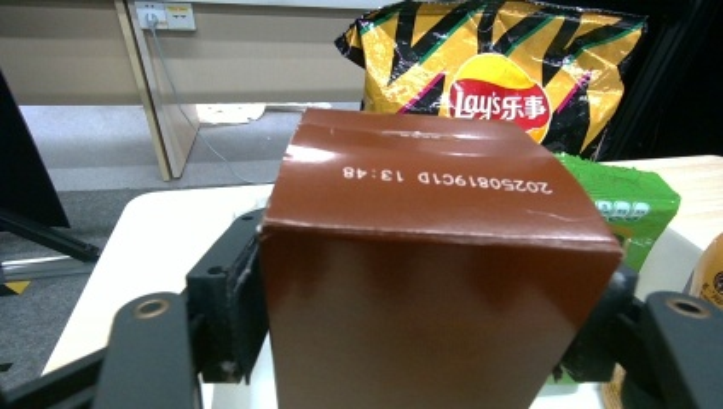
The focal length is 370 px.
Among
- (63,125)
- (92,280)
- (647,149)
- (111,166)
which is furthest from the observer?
(63,125)

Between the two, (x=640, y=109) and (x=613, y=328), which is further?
(x=640, y=109)

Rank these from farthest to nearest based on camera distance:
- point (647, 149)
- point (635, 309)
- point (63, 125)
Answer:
point (63, 125)
point (647, 149)
point (635, 309)

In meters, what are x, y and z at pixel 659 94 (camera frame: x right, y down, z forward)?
(0.918, -0.342, 1.130)

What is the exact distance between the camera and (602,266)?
0.157 feet

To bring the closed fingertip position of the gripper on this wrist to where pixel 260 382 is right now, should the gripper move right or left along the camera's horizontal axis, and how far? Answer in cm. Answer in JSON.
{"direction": "left", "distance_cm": 7.0}

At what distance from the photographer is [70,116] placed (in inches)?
74.93

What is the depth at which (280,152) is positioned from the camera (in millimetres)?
1770

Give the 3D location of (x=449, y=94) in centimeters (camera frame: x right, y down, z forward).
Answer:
(4.3, -5.4, 17.9)

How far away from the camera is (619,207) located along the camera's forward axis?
6.76 inches

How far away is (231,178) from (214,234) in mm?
1306

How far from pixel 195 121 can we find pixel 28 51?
68.4 centimetres

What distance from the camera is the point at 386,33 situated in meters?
0.178

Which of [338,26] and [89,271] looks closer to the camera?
[89,271]

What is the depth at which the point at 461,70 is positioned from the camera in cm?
18.1

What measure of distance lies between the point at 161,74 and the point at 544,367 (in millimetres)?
1511

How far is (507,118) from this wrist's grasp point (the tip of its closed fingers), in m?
0.108

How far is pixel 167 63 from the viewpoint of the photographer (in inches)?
50.19

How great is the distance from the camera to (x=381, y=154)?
0.061m

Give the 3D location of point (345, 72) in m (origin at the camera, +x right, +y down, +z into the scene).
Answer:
(-0.061, -0.513, 1.424)

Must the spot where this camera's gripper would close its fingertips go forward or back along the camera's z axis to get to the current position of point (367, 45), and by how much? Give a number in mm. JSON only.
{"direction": "forward", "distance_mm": 60}

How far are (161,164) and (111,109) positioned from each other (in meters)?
0.854

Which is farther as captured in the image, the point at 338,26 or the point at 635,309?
the point at 338,26

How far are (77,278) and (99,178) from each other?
1.900 ft

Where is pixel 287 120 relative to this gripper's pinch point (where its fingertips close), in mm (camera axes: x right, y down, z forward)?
(-424, -487, 1967)

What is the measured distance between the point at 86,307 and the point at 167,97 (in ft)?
4.210

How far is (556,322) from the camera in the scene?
0.054 m
